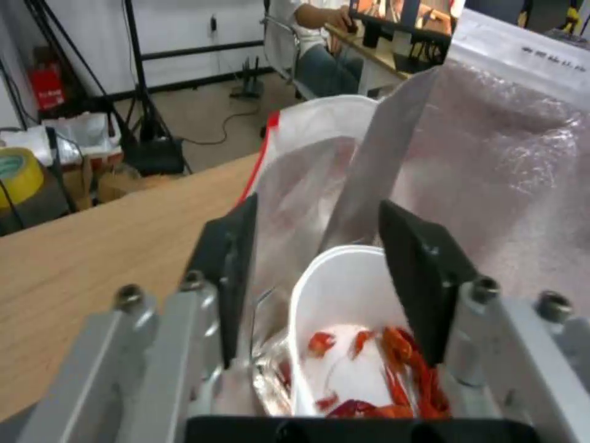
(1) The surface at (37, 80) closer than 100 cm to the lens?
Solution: No.
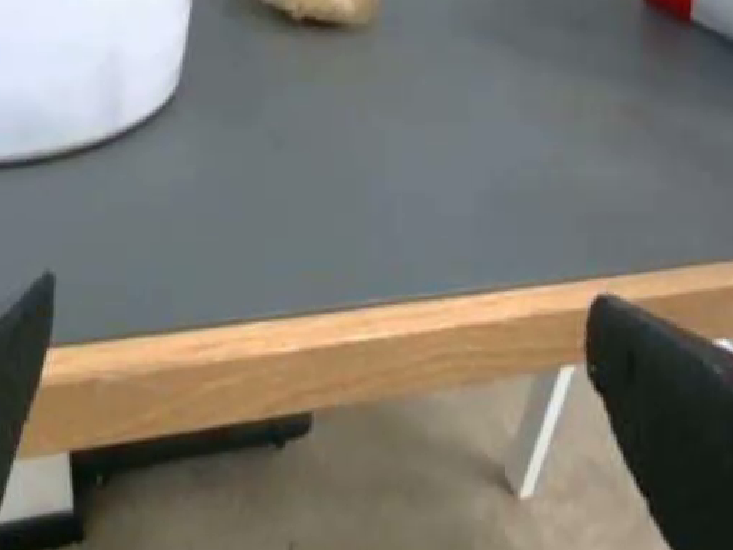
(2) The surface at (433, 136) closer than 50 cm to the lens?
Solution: Yes.
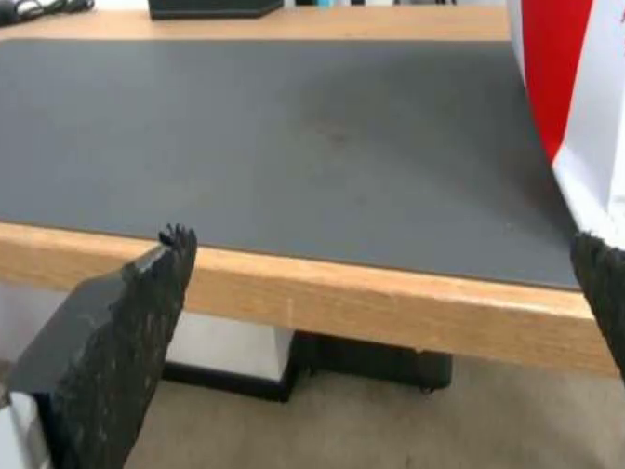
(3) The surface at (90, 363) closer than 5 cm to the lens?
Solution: No.
